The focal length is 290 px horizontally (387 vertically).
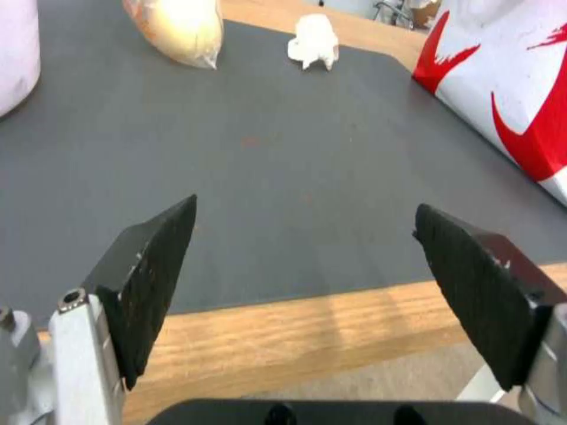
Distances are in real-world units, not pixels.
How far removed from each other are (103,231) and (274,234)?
0.095m

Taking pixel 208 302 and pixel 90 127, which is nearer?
pixel 208 302

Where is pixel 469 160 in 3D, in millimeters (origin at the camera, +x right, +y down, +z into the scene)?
(209, -46, 317)

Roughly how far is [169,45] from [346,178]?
19.5 centimetres

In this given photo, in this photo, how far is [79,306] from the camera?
72mm

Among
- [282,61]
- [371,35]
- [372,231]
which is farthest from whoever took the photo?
[371,35]

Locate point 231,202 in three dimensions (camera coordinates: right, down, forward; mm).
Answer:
(-33, -6, 190)

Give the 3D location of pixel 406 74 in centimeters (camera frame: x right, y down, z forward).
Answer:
(20.9, -17.7, 48.1)

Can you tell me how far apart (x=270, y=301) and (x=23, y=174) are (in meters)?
0.153

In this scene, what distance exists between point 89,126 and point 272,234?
14.8 cm

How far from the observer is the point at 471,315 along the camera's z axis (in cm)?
9.7

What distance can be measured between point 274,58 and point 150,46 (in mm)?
148

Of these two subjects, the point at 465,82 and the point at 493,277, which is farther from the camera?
the point at 465,82

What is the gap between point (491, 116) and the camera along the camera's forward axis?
0.356 m

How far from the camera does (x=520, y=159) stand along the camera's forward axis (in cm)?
33.2

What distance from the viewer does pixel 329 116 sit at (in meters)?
0.305

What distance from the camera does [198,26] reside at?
0.282 m

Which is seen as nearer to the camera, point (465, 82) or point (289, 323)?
point (289, 323)

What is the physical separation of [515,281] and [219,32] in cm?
31.1

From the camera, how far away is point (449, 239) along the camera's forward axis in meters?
0.108

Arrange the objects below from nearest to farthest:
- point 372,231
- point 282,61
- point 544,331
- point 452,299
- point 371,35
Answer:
point 544,331, point 452,299, point 372,231, point 282,61, point 371,35

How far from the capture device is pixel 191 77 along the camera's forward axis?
0.946 ft

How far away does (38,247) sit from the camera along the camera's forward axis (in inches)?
5.42
